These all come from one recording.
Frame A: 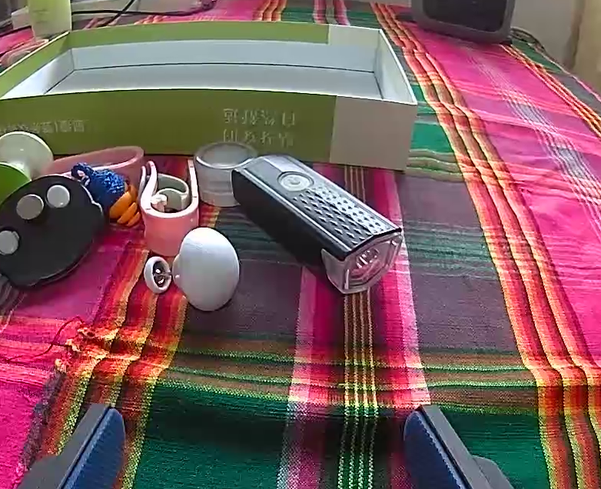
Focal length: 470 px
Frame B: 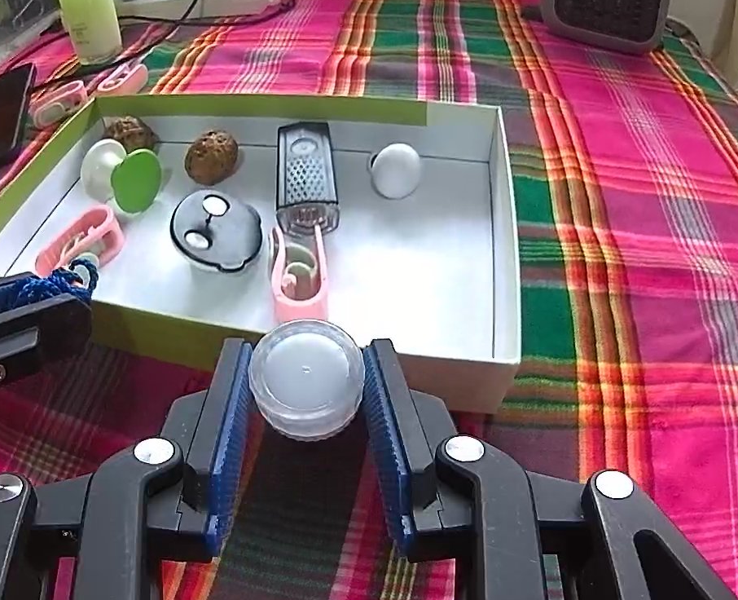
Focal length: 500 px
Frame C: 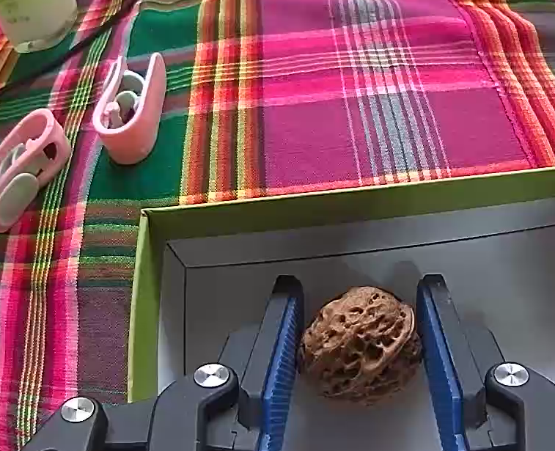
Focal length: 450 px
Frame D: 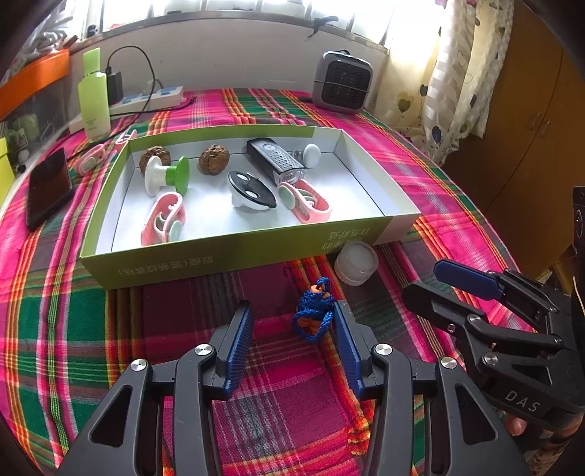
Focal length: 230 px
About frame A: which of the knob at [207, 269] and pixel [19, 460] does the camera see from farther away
the knob at [207, 269]
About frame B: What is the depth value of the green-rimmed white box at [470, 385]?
0.156 m
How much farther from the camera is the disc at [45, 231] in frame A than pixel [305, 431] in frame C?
0.041 m
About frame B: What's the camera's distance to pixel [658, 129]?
0.287 m
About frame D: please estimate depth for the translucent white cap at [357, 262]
0.141 m
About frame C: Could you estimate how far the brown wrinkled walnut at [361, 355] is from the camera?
0.100 m
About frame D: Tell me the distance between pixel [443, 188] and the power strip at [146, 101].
0.529 m
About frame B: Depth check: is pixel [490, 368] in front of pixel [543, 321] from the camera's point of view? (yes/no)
yes
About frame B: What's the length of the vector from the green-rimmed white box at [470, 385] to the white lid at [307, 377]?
0.062 m
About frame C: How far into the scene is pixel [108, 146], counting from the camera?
0.156 m
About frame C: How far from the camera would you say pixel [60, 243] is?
0.151 m
